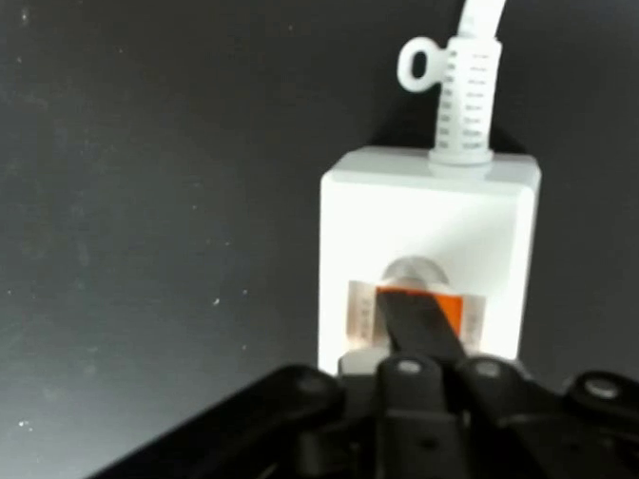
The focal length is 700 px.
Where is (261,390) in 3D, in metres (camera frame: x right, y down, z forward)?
(-0.010, 0.026, 0.117)

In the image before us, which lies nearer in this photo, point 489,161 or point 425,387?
point 425,387

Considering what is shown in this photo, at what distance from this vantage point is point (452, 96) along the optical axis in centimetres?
17.0

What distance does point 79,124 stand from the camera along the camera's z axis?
0.229 meters

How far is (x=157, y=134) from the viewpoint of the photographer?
0.726ft

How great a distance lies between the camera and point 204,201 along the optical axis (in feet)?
0.731

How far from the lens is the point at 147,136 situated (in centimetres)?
22.2

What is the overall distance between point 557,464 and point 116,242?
7.04 inches

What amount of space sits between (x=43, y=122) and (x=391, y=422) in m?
0.180

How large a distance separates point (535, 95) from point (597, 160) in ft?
0.076

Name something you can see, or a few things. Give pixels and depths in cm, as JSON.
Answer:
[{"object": "orange switch", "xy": [454, 306], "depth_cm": 16.8}]

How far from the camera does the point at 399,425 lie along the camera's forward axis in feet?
0.334

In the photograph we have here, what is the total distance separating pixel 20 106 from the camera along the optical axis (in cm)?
23.5

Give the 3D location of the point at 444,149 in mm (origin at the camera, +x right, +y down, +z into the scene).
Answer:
(30, -22, 172)

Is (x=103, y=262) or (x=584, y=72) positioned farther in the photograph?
(x=103, y=262)

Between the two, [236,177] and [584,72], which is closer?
[584,72]

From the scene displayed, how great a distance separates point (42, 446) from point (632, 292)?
0.227 metres

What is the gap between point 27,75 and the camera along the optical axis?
0.230m
